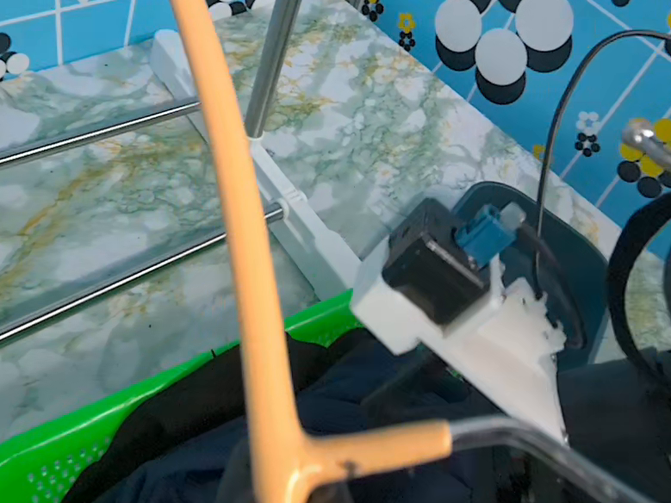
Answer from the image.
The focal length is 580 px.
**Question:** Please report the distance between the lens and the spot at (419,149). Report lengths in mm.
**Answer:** 751 millimetres

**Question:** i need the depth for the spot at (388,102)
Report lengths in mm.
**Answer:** 785 millimetres

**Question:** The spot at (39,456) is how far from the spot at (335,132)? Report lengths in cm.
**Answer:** 48.6 centimetres

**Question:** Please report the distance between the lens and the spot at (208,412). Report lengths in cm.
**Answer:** 36.6 centimetres

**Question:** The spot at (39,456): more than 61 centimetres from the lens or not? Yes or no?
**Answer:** no

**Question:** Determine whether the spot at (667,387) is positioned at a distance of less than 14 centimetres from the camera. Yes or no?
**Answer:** no

